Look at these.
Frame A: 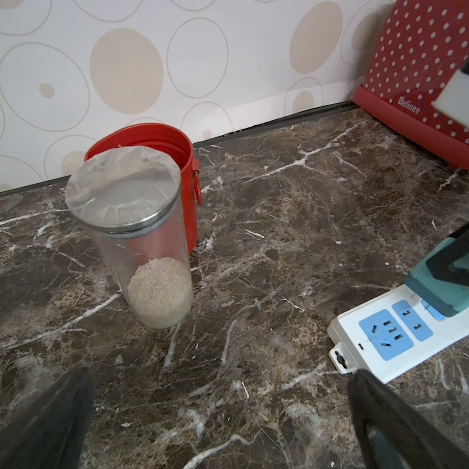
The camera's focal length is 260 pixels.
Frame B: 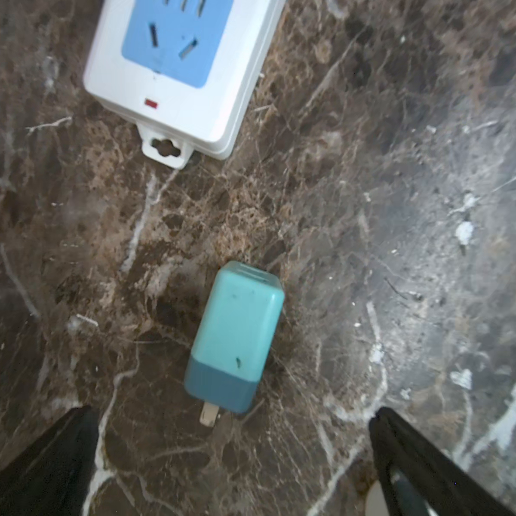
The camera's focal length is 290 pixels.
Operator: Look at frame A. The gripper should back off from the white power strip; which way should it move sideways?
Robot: Left.
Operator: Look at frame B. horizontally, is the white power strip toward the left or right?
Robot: Left.
